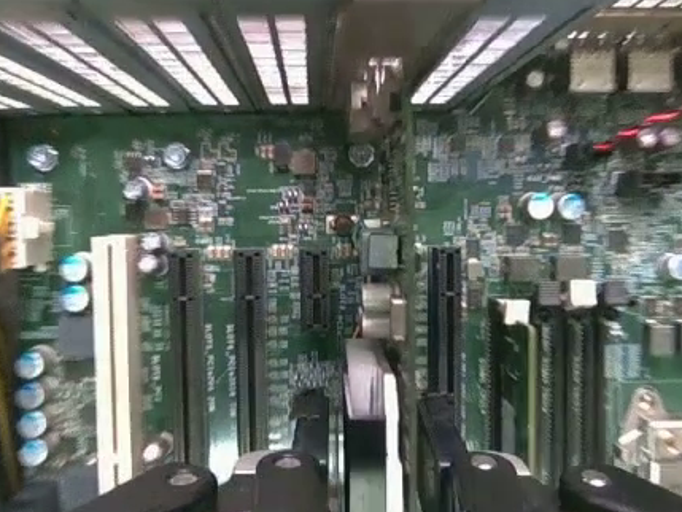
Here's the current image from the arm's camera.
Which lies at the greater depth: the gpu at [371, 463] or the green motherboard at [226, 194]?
the green motherboard
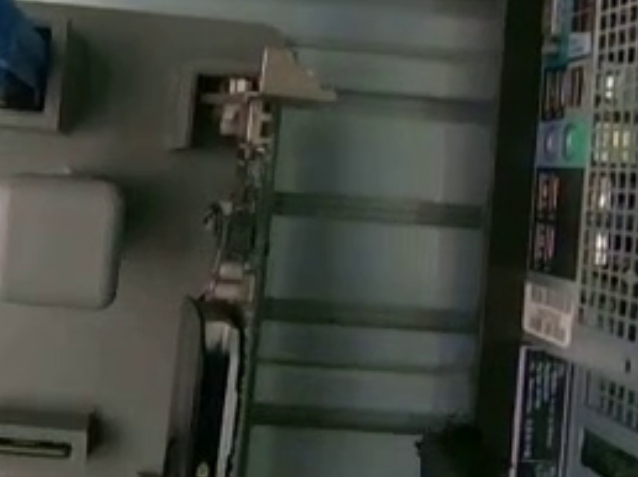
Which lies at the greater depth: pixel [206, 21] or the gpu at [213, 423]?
pixel [206, 21]
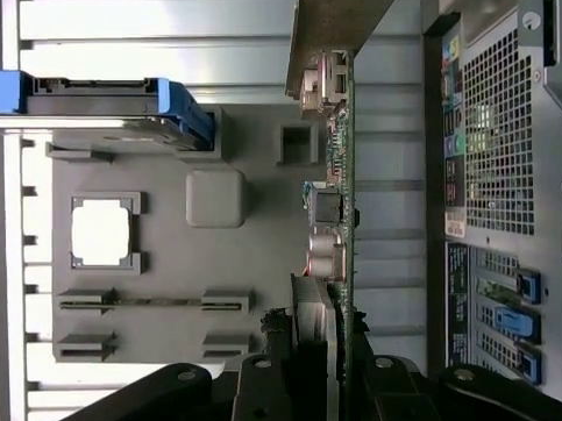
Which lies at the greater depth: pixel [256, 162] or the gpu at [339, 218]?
pixel [256, 162]
